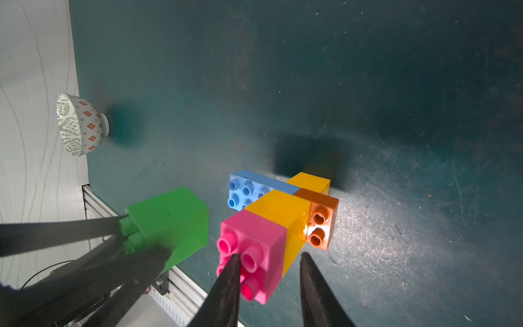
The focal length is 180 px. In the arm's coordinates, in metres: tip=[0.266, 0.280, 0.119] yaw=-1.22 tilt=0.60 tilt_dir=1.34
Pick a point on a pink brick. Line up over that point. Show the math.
Pink brick: at (255, 237)
Where the gripper would land: (266, 265)
Gap right in the picture ≈ -0.002 m
Gap up in the picture ≈ 0.017 m
Picture right, in the arm's axes = (cos(yaw), sin(yaw)) = (cos(-1.22), sin(-1.22)) = (0.344, -0.939)
Picture up, in the arm's axes = (-sin(yaw), cos(yaw)) = (0.939, 0.344)
Move = gap right · picture right + gap up · picture up = -0.002 · (0.344, -0.939) + 0.017 · (0.939, 0.344) = (0.015, 0.008) m
Target = tip + move = (0.266, 0.280) + (0.015, 0.008) = (0.281, 0.288) m
Length of the move = √(0.015² + 0.008²) = 0.017 m
Lined up to begin with (within 0.02 m)? 0.017 < 0.02, so yes
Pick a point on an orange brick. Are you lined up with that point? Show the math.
Orange brick: at (324, 203)
Where the gripper would land: (266, 265)
Gap right in the picture ≈ 0.017 m
Gap up in the picture ≈ 0.018 m
Picture right, in the arm's axes = (cos(yaw), sin(yaw)) = (cos(-1.22), sin(-1.22)) = (0.344, -0.939)
Picture up, in the arm's axes = (-sin(yaw), cos(yaw)) = (0.939, 0.344)
Move = gap right · picture right + gap up · picture up = 0.017 · (0.344, -0.939) + 0.018 · (0.939, 0.344) = (0.023, -0.010) m
Target = tip + move = (0.266, 0.280) + (0.023, -0.010) = (0.289, 0.270) m
Length of the move = √(0.023² + (-0.010)²) = 0.025 m
Lined up (within 0.02 m)? 0.025 ≥ 0.02, so no
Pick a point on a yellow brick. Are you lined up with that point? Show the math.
Yellow brick: at (306, 181)
Where the gripper would land: (266, 265)
Gap right in the picture ≈ -0.007 m (measured in the arm's xy plane; from this camera angle, the point appears right of the landing spot)
Gap up in the picture ≈ 0.023 m
Picture right, in the arm's axes = (cos(yaw), sin(yaw)) = (cos(-1.22), sin(-1.22)) = (0.344, -0.939)
Picture up, in the arm's axes = (-sin(yaw), cos(yaw)) = (0.939, 0.344)
Move = gap right · picture right + gap up · picture up = -0.007 · (0.344, -0.939) + 0.023 · (0.939, 0.344) = (0.019, 0.014) m
Target = tip + move = (0.266, 0.280) + (0.019, 0.014) = (0.285, 0.294) m
Length of the move = √(0.019² + 0.014²) = 0.024 m
Lined up (within 0.02 m)? 0.024 ≥ 0.02, so no
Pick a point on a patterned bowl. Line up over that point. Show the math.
Patterned bowl: at (82, 124)
Where the gripper would land: (266, 265)
Gap right in the picture ≈ -0.433 m
Gap up in the picture ≈ 0.076 m
Picture right, in the arm's axes = (cos(yaw), sin(yaw)) = (cos(-1.22), sin(-1.22)) = (0.344, -0.939)
Picture up, in the arm's axes = (-sin(yaw), cos(yaw)) = (0.939, 0.344)
Move = gap right · picture right + gap up · picture up = -0.433 · (0.344, -0.939) + 0.076 · (0.939, 0.344) = (-0.078, 0.433) m
Target = tip + move = (0.266, 0.280) + (-0.078, 0.433) = (0.188, 0.713) m
Length of the move = √((-0.078)² + 0.433²) = 0.440 m
Lined up to begin with (within 0.02 m)? 0.440 ≥ 0.02, so no
